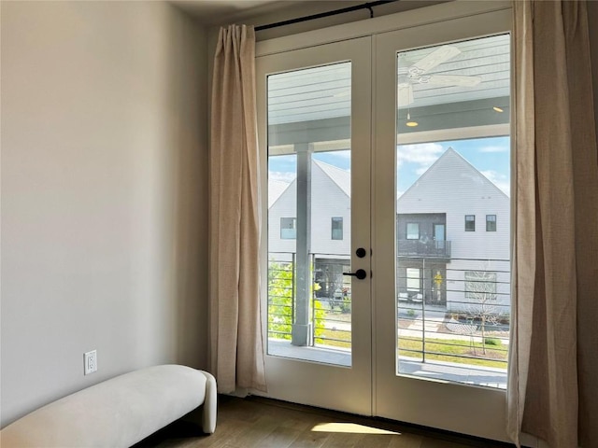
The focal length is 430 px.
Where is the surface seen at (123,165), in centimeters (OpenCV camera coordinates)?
(-99, -33, 244)

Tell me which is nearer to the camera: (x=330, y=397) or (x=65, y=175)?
(x=65, y=175)

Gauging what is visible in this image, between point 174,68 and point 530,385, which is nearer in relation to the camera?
point 530,385

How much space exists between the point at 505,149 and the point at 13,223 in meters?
2.39

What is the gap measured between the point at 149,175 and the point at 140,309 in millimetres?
799

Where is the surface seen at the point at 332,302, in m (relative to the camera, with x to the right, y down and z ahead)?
(0.21, 0.49, 2.69)

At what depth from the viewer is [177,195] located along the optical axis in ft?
9.26

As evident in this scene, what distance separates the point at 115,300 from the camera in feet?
7.84

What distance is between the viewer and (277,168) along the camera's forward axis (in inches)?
112

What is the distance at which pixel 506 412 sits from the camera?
222cm

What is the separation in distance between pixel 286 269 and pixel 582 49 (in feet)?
6.45

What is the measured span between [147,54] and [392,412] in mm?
2569

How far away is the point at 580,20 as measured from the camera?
6.79 feet

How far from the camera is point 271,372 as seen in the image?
2.85 m

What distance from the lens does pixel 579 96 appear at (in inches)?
81.1

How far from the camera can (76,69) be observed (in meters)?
2.16

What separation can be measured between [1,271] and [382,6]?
95.4 inches

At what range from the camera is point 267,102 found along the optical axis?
2865mm

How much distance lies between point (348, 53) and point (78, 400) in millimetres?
2328

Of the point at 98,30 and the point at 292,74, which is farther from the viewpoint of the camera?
the point at 292,74

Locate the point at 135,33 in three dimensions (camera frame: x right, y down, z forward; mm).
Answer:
(-948, -1111, 2516)
